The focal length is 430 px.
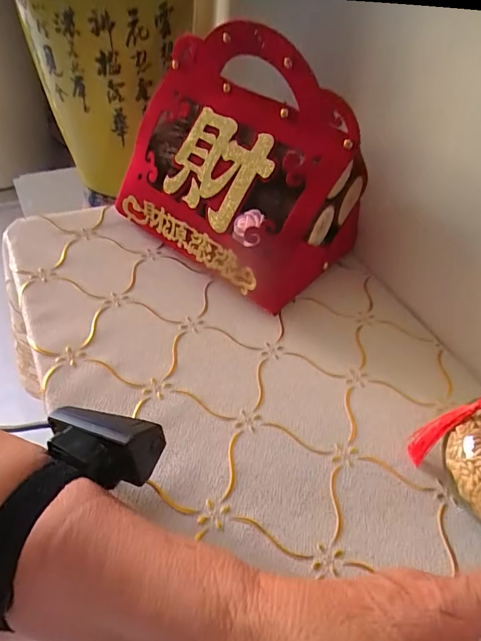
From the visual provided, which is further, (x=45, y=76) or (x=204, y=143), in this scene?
(x=45, y=76)

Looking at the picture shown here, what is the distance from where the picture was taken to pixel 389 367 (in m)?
0.377

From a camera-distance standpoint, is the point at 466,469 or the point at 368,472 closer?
the point at 466,469

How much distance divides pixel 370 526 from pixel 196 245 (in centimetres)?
27.3

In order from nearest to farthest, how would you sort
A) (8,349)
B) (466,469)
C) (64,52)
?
1. (466,469)
2. (64,52)
3. (8,349)

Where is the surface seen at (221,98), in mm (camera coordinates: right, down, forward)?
(-17, -201, 394)

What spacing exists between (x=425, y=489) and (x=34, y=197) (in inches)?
30.76

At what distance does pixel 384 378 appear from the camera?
370mm

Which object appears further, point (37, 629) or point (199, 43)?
point (199, 43)

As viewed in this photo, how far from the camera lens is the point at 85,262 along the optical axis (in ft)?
1.426

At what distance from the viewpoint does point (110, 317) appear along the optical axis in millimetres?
386

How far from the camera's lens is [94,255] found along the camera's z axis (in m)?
0.442

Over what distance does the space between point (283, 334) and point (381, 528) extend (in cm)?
17.4

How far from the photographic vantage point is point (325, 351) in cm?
38.3

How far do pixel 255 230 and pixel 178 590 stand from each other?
265mm

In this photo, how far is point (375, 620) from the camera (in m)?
0.174

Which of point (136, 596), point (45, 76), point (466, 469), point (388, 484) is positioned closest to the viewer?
point (136, 596)

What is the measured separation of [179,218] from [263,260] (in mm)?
97

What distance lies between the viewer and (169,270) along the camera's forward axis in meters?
0.438

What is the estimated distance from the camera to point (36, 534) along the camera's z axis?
0.204 m

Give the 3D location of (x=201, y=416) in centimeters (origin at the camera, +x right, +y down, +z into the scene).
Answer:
(-2.9, 7.3, 32.9)

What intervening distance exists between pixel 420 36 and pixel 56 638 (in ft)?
1.237

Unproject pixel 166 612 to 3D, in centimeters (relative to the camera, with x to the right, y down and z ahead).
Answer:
(-3.2, 12.6, 18.7)
